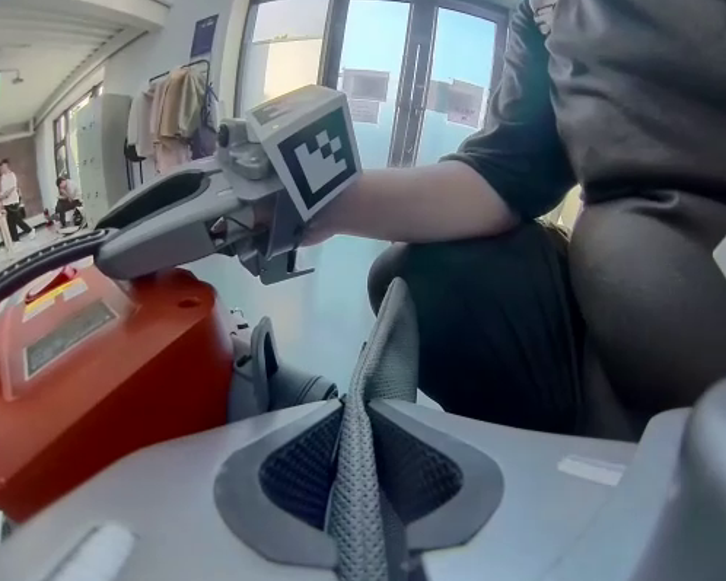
Which one is closer to the lens, the point at (261, 230) or the point at (356, 134), in this image? the point at (261, 230)
Which one is closer to the lens, the point at (411, 115) or the point at (303, 213), in this image? the point at (303, 213)
What's the camera depth reading for the point at (250, 105)? 165 cm
How far is the point at (397, 139) from where the picture was taken? 172 cm
How far back from the lens is the point at (369, 120)? 168 cm
Next, the distance between the point at (261, 230) and the point at (250, 105). 256 cm
